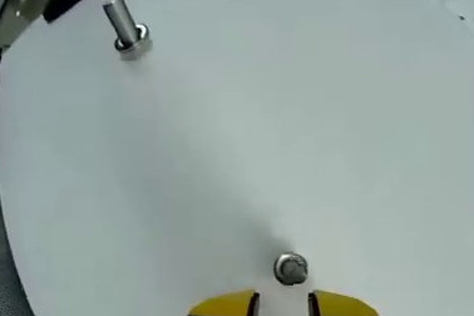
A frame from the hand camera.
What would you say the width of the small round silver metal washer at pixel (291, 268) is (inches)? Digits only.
0.8

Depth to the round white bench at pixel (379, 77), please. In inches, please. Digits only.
8.0

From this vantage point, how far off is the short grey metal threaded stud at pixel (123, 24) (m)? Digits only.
0.177

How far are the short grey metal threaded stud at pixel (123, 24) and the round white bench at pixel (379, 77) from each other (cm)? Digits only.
22.8

